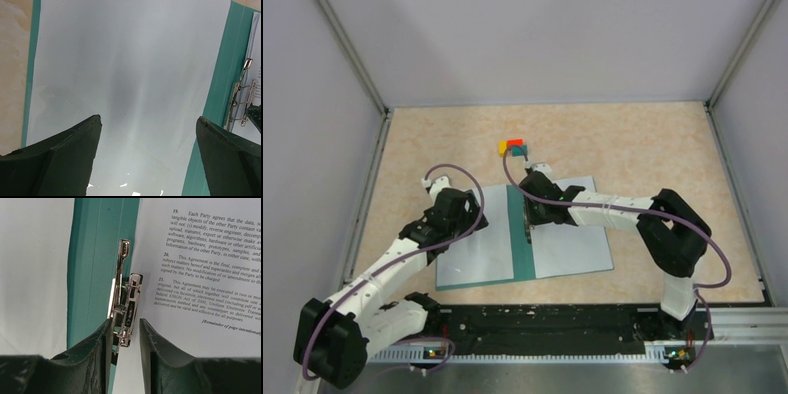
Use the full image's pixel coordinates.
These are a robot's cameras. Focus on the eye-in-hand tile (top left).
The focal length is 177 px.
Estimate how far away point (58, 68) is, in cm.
19.1
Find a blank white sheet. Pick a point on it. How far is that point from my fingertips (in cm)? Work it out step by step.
Where the fingertips would meet: at (146, 120), depth: about 14.9 cm
Blank white sheet: at (134, 61), depth: about 21.3 cm
Ahead = object depth - fingertip depth = 21.3 - 14.9 = 6.4 cm
Right of the fingertips: about -1.5 cm
Down from the fingertips: about -6.3 cm
Total distance = sqrt(ahead^2 + right^2 + down^2) = sqrt(6.4^2 + (-1.5)^2 + (-6.3)^2) = 9.1 cm
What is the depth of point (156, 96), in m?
0.228
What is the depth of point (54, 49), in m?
0.187
